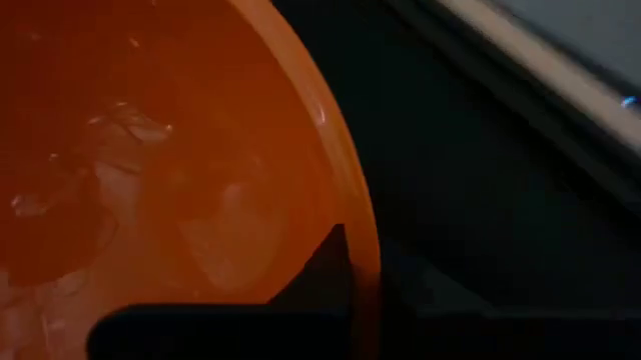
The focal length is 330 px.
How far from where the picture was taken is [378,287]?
0.077 meters

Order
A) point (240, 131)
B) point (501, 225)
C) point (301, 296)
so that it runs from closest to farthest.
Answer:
1. point (301, 296)
2. point (240, 131)
3. point (501, 225)

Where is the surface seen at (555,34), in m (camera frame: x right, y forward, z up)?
(0.135, 0.185, 0.085)

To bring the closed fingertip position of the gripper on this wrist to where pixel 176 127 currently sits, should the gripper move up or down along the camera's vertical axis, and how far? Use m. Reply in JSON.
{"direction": "up", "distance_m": 0.042}

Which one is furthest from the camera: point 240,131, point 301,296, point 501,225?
point 501,225

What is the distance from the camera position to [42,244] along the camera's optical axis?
148 mm

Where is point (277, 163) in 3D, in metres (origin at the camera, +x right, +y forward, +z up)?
(-0.017, 0.130, 0.007)

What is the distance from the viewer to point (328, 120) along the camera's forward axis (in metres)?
0.081

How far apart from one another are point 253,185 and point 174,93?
0.171ft

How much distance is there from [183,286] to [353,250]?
0.099 m

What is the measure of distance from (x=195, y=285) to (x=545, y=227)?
0.173m

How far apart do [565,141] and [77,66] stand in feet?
0.735

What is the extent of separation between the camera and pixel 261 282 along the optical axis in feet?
0.453

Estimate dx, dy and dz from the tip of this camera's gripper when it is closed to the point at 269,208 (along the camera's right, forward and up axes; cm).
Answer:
(-3.2, 2.6, 0.7)

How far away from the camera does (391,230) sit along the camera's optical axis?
0.189m

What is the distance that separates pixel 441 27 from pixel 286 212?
0.145 metres

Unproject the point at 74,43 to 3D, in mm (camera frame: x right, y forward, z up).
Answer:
(-101, 131, 56)

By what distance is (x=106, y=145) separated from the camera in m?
0.148

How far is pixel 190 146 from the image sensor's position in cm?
14.4

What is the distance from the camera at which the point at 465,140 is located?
0.606ft

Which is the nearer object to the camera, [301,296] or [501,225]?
[301,296]

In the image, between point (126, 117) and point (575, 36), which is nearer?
point (126, 117)

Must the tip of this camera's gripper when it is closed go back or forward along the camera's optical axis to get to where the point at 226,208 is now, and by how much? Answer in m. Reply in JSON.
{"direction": "forward", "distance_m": 0.034}

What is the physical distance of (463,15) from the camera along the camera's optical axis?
0.187 metres

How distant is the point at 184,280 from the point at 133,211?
0.131 ft

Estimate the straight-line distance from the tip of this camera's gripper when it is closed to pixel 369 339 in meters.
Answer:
0.035
